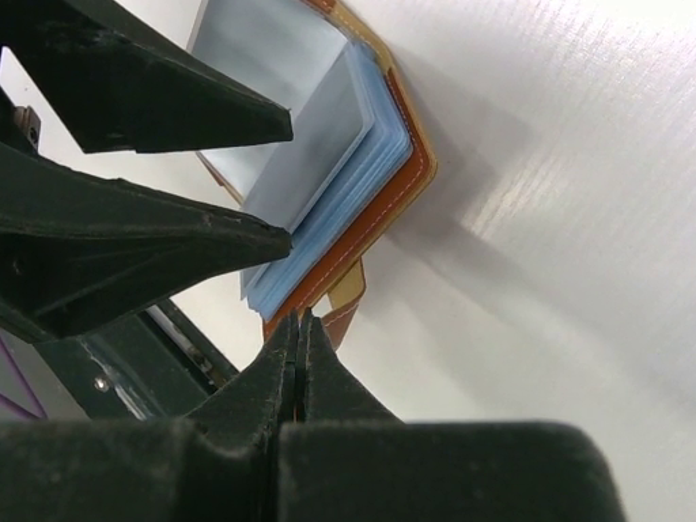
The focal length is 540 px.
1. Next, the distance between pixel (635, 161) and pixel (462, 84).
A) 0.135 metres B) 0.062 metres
B
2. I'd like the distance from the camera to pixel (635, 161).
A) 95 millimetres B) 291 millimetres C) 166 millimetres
C
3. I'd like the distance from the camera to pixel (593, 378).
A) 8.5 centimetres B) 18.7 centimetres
B
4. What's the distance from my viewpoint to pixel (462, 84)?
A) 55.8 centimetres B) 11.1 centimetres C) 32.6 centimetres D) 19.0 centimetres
D
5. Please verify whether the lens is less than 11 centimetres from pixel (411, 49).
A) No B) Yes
A
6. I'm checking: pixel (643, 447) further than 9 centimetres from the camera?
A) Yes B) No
A
